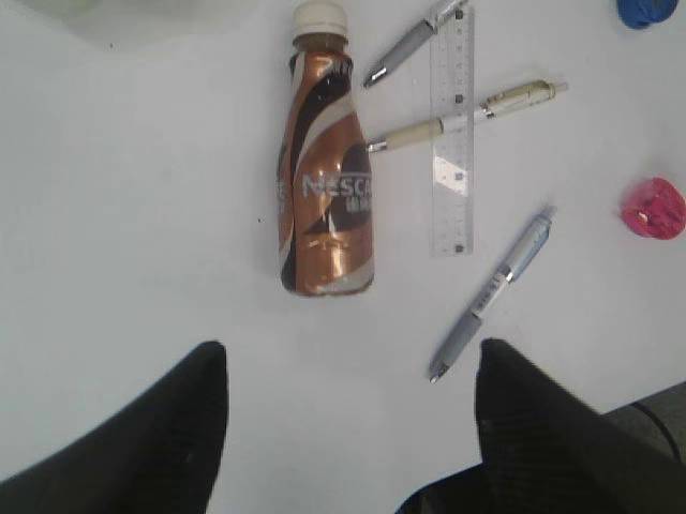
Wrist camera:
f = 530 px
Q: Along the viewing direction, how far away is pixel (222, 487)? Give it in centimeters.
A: 35.6 centimeters
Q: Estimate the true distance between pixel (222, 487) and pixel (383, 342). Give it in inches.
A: 5.7 inches
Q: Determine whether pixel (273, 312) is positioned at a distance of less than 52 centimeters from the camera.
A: Yes
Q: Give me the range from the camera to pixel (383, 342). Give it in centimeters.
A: 36.3 centimeters
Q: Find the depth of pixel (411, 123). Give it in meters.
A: 0.351 meters
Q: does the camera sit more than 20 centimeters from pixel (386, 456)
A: Yes
